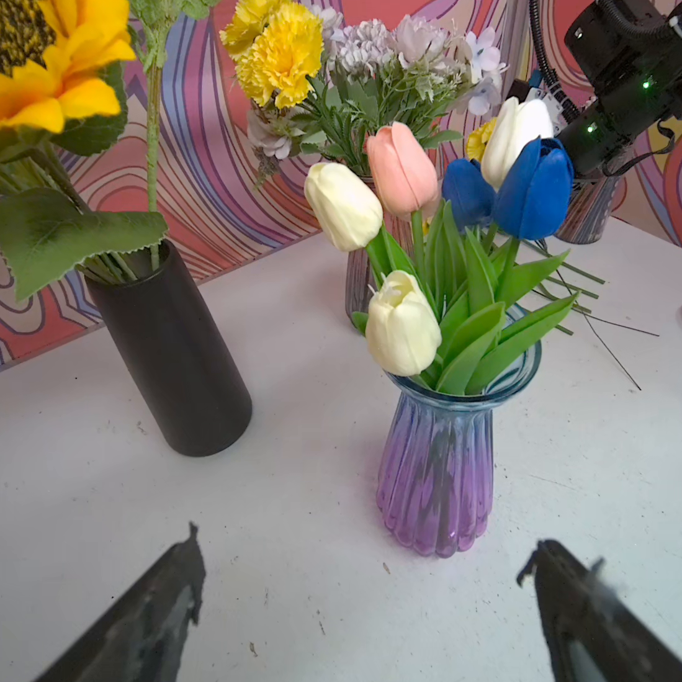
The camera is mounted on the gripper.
To stack the black vase located at column 155, row 311 on top of the purple vase located at column 436, row 460, which way across the picture must the black vase located at column 155, row 311 be moved, left or right? -> right
Turn this picture through a half turn: is the black vase located at column 155, row 311 then on the right or left of it? -> right
